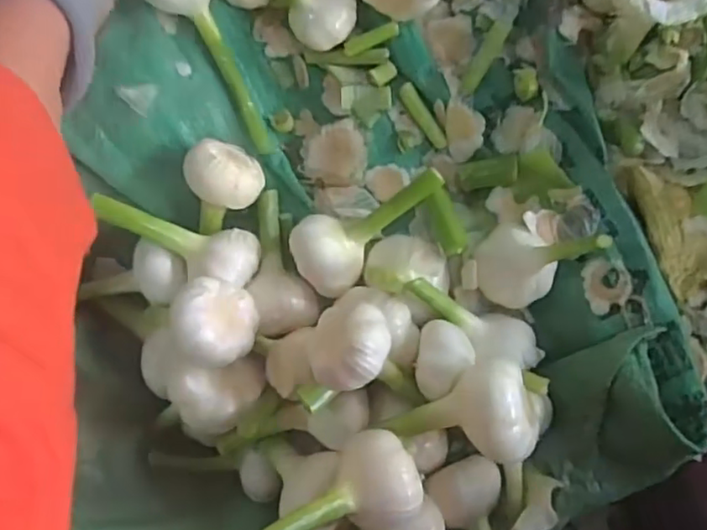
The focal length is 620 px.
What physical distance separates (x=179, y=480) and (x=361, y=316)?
196 millimetres

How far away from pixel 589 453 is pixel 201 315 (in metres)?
0.25

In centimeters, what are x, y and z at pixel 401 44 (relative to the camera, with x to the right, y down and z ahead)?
(3.3, -15.2, 41.8)

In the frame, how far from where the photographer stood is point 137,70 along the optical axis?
1.332ft

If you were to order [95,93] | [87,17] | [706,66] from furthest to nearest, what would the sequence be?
[95,93] → [706,66] → [87,17]

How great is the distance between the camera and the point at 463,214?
42.7 centimetres

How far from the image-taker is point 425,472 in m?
0.39

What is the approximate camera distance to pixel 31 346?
0.636 feet

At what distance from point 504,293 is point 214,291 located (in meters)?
0.18

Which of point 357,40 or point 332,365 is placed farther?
point 357,40

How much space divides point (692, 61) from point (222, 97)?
0.992ft

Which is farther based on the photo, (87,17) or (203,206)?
(203,206)

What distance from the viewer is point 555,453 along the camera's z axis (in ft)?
1.27

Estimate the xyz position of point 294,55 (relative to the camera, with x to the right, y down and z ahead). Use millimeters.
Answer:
(-43, -151, 437)

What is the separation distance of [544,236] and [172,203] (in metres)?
0.26

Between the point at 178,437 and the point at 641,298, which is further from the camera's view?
the point at 178,437

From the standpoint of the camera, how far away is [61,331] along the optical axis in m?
0.21

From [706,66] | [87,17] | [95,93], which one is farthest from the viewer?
[95,93]

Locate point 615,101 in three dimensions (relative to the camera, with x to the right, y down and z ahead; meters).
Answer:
(0.172, -0.107, 0.396)

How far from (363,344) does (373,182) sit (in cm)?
14.1

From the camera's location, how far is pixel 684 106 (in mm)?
384

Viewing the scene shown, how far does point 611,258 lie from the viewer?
0.39 metres

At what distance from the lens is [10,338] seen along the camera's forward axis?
0.612ft
